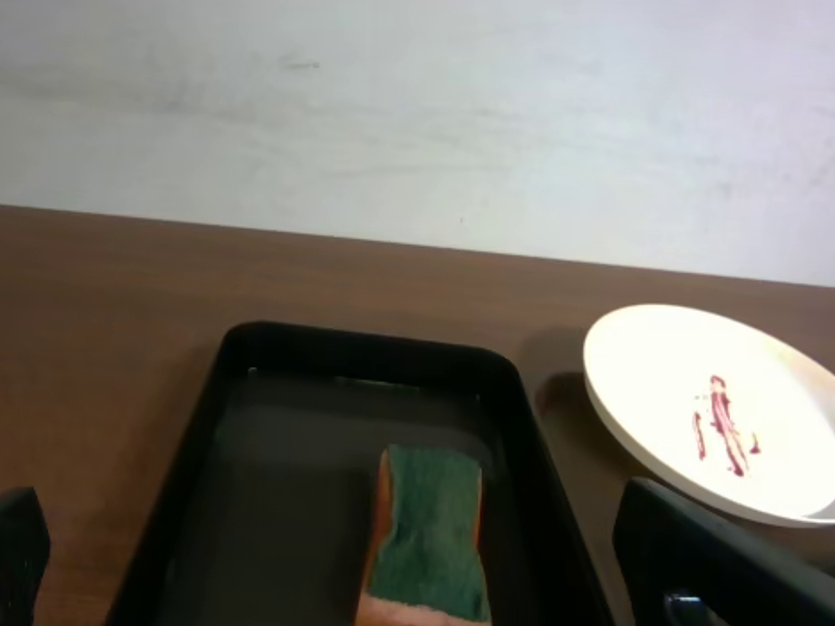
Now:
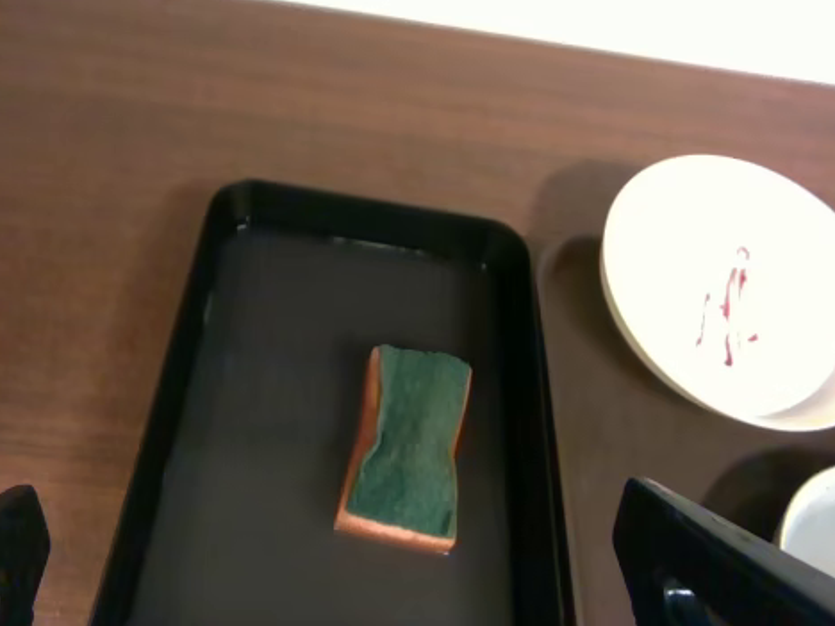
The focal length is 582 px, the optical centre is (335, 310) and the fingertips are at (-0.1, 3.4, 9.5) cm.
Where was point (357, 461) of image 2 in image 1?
[374, 551]
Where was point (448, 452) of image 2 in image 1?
[469, 539]
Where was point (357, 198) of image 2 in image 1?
[357, 335]
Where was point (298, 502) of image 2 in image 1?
[314, 607]
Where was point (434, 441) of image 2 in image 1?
[453, 525]
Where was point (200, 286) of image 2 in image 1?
[210, 409]
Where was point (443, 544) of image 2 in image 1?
out of view
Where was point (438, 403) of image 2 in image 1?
[451, 493]
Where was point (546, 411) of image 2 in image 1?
[564, 503]
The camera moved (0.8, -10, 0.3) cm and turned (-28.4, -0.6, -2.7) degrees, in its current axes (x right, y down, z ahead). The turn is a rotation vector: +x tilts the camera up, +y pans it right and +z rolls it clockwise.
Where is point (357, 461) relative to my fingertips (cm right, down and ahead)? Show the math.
In image 1: (374, 551)
Lens distortion: small
Without the rotation = (374, 551) rotated by (28.4, 0.6, 2.7) degrees = (373, 252)
Shift in y = 252 - 461 = -209 px
Pixels from centre = 252 - 310 = -58 px
Depth = (focal length × move down - pixels from centre × move ahead) / shift = (582 × (-10) - (-58) × 0.3) / (-209) = (-5820 - (-17.4)) / (-209) = -5802.6 / (-209) = 27.8 cm
Right of the camera = (x - centre x) × depth / focal length = (357 - 335) × 27.8 / 582 = 1.1 cm
Down from the camera = (y - centre y) × depth / focal length = (461 - 310) × 27.8 / 582 = 7.2 cm
From the fingertips = (right, down, depth) - fingertips = (1.1, 7.2, 27.8) - (-0.1, 3.4, 9.5) = (1.2, 3.8, 18.3) cm
Between the fingers? no
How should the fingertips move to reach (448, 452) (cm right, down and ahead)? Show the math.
In image 1: (469, 539)
Lens distortion: small
Without the rotation = (469, 539) rotated by (28.4, 0.6, 2.7) degrees = (463, 245)
Shift in y = 245 - 452 = -207 px
Pixels from centre = 245 - 310 = -65 px
Depth = (focal length × move down - pixels from centre × move ahead) / shift = (582 × (-10) - (-65) × 0.3) / (-207) = (-5820 - (-19.5)) / (-207) = -5800.5 / (-207) = 28.0 cm
Right of the camera = (x - centre x) × depth / focal length = (448 - 335) × 28.0 / 582 = 5.4 cm
Down from the camera = (y - centre y) × depth / focal length = (452 - 310) × 28.0 / 582 = 6.8 cm
From the fingertips = (right, down, depth) - fingertips = (5.4, 6.8, 28.0) - (-0.1, 3.4, 9.5) = (5.5, 3.4, 18.5) cm
Between the fingers? no
